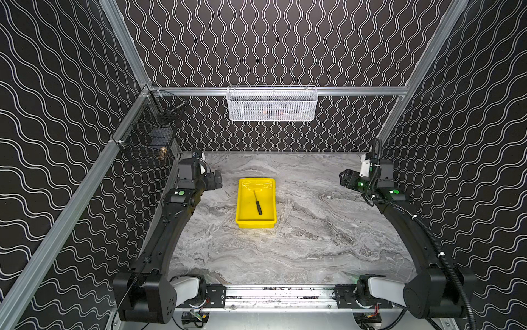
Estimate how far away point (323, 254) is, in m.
0.862
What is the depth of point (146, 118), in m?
0.955
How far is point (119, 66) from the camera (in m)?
0.774
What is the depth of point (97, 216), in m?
0.671
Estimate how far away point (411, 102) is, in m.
0.951
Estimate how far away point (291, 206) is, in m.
1.002
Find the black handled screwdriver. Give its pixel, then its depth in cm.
(260, 212), 96.5 cm
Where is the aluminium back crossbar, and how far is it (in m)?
(170, 91), 0.938 m
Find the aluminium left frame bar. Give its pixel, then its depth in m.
(60, 218), 0.533 m
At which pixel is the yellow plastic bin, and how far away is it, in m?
(247, 216), 0.959 m
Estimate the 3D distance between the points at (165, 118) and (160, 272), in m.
0.730
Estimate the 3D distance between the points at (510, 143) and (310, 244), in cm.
69.0
